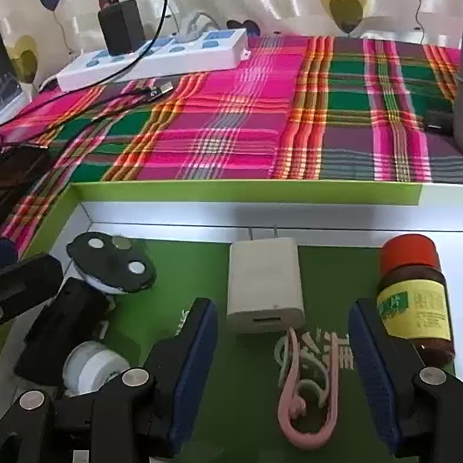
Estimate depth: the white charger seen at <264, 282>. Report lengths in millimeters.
152 millimeters.
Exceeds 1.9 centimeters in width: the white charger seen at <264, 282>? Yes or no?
Yes.
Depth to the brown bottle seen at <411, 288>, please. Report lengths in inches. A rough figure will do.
5 inches.
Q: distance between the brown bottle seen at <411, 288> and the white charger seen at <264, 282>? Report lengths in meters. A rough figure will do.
0.06 meters.
